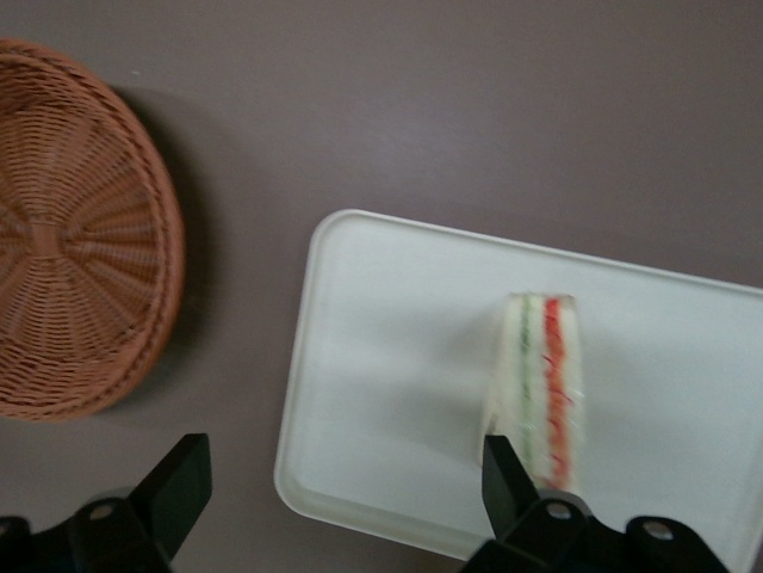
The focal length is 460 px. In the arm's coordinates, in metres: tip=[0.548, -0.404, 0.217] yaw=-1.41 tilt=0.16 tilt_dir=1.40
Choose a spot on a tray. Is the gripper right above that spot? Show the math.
Tray: at (405, 347)
Where the gripper would land: (409, 328)
Error right in the picture ≈ -0.003 m
Error up in the picture ≈ -0.016 m
Picture right, in the arm's axes = (cos(yaw), sin(yaw)) = (cos(-1.41), sin(-1.41)) = (0.160, -0.987)
Picture up, in the arm's axes = (-sin(yaw), cos(yaw)) = (0.987, 0.160)
Move = error right × picture right + error up × picture up = -0.003 × (0.160, -0.987) + (-0.016) × (0.987, 0.160) = (-0.016, 0.000) m
New position = tip + move = (0.548, -0.404) + (-0.016, 0.000) = (0.532, -0.404) m
Distance to move = √((-0.016)² + 0.000²) = 0.016 m
Lined up (within 0.02 m)? 0.016 < 0.02, so yes
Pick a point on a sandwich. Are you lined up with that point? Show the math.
Sandwich: at (543, 383)
Where the gripper would land: (409, 328)
Error right in the picture ≈ 0.093 m
Error up in the picture ≈ -0.023 m
Picture right, in the arm's axes = (cos(yaw), sin(yaw)) = (cos(-1.41), sin(-1.41)) = (0.160, -0.987)
Picture up, in the arm's axes = (-sin(yaw), cos(yaw)) = (0.987, 0.160)
Move = error right × picture right + error up × picture up = 0.093 × (0.160, -0.987) + (-0.023) × (0.987, 0.160) = (-0.008, -0.095) m
New position = tip + move = (0.548, -0.404) + (-0.008, -0.095) = (0.540, -0.499) m
Distance to move = √((-0.008)² + (-0.095)²) = 0.095 m
Lined up (within 0.02 m)? 0.095 ≥ 0.02, so no
